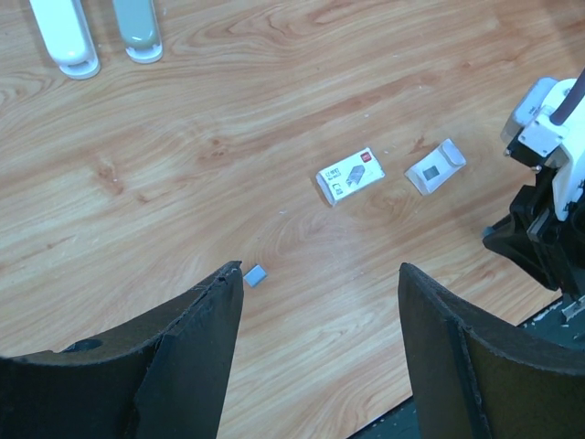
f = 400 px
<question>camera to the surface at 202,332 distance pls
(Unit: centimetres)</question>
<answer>Looks like 9.8 cm.</answer>
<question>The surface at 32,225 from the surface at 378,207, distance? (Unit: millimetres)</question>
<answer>That's roughly 288 mm.</answer>
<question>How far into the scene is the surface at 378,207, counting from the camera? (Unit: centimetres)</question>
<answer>It's about 36.8 cm away.</answer>
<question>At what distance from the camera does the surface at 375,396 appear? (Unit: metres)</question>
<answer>Close to 0.340 m.</answer>
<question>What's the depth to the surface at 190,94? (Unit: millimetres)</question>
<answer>357 mm.</answer>
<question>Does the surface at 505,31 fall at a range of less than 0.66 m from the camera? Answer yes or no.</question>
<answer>yes</answer>
